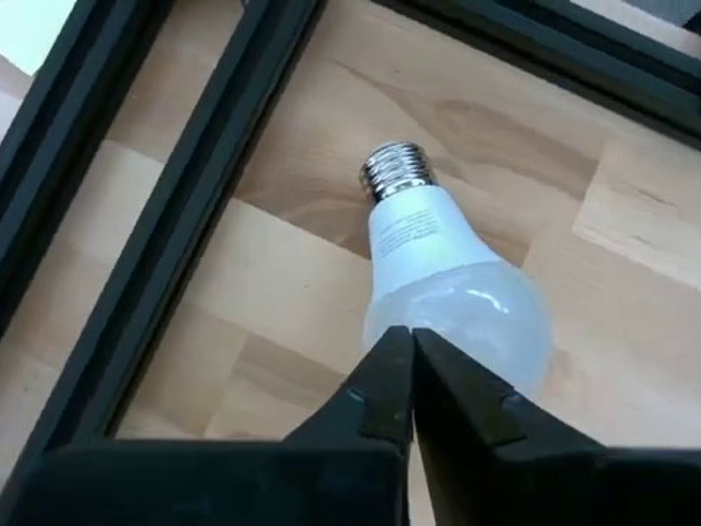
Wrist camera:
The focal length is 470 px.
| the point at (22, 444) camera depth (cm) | 17 |
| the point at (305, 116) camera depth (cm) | 18 |
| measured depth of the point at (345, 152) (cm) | 18 |
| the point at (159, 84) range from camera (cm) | 18 |
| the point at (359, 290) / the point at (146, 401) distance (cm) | 9 |
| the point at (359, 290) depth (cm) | 17 |
